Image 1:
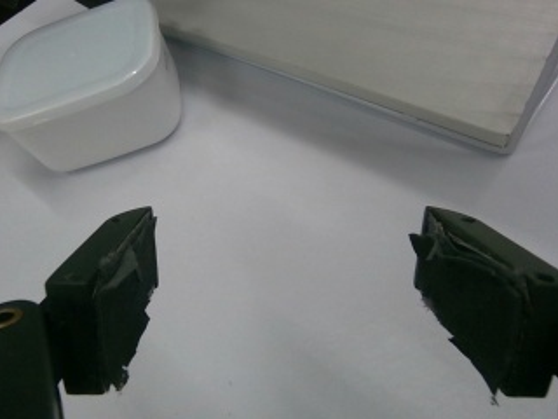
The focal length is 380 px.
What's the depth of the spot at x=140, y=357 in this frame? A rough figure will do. ~20 cm.
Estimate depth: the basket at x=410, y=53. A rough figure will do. ~26 cm.
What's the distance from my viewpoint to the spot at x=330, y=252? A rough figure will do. ~21 cm.
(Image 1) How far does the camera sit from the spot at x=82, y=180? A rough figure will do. ~28 cm.
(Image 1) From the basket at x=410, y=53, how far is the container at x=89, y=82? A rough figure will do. ~21 cm.
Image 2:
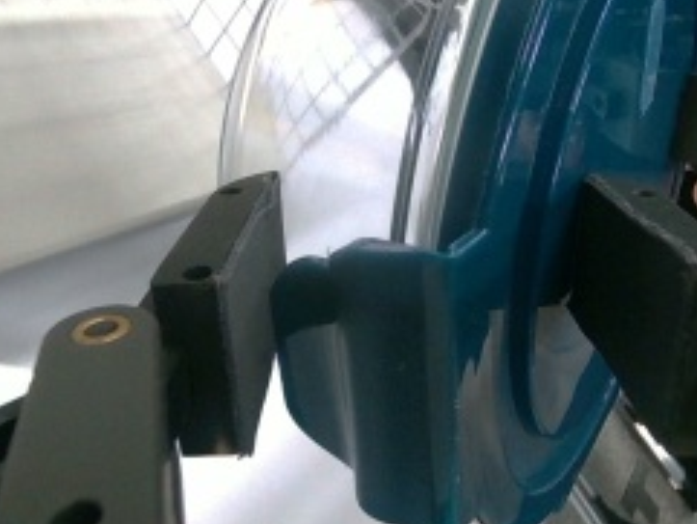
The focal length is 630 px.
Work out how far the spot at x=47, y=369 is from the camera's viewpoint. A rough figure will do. ~7 cm.
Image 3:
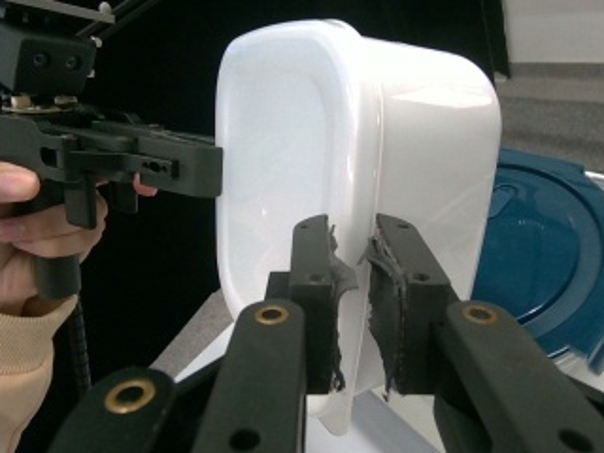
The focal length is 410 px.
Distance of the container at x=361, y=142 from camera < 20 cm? Yes.
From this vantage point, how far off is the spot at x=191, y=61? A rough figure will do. ~113 cm.
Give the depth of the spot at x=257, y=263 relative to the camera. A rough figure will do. ~19 cm.
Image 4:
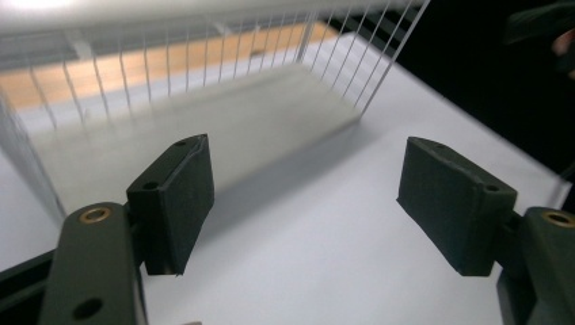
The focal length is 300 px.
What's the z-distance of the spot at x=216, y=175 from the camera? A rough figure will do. ~32 cm.
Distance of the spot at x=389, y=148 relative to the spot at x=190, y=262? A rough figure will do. ~32 cm.
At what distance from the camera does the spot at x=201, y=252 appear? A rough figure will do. ~28 cm.
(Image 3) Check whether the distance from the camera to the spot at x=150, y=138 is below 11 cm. No.
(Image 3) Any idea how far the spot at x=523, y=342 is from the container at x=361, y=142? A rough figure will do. ~6 cm.
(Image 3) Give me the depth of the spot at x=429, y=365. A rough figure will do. ~8 cm.
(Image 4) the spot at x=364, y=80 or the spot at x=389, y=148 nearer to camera The spot at x=389, y=148.
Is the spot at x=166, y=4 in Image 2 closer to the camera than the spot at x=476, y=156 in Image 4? Yes.
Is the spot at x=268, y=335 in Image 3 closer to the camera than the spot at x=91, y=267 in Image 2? Yes.
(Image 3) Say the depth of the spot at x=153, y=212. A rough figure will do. ~126 cm.
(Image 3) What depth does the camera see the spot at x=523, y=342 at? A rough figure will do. ~6 cm.
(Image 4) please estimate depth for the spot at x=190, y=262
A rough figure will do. ~27 cm.
